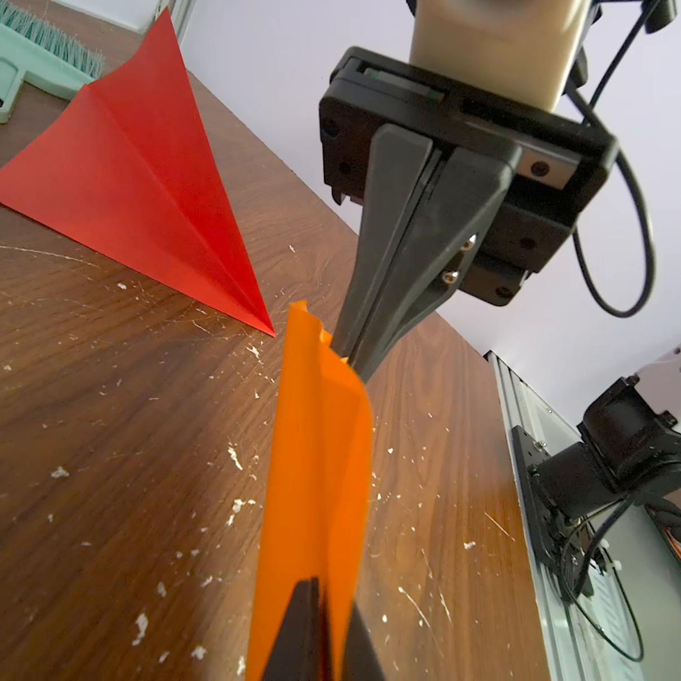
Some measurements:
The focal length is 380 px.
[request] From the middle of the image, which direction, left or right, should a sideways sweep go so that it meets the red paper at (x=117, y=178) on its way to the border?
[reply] Left
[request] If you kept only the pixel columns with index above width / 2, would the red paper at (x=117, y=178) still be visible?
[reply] No
